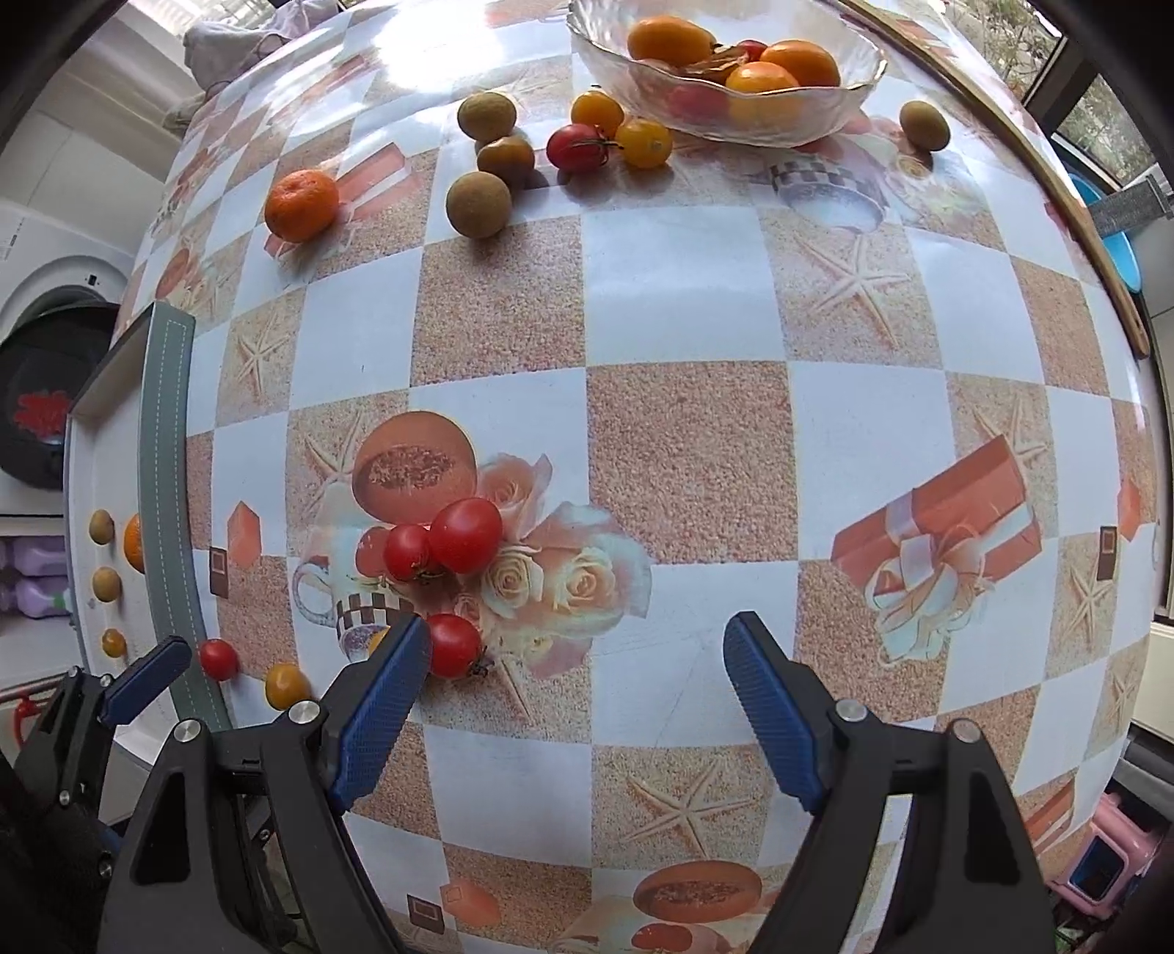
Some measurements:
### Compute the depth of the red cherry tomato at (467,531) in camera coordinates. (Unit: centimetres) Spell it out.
thirteen centimetres

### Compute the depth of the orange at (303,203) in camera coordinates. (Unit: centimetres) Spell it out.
fourteen centimetres

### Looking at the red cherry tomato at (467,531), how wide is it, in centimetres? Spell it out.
two centimetres

